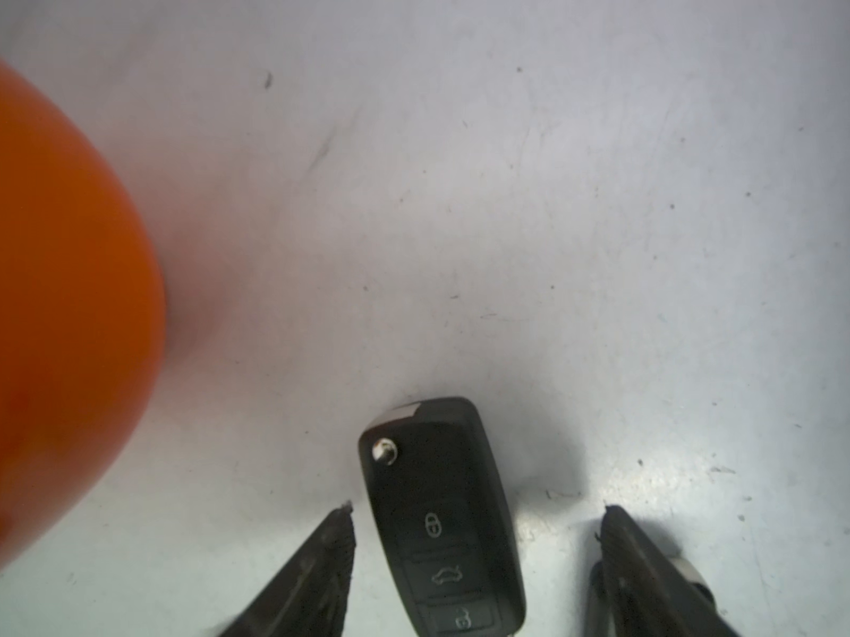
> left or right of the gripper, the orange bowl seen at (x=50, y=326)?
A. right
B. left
B. left
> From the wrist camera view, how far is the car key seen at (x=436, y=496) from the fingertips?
13 millimeters.
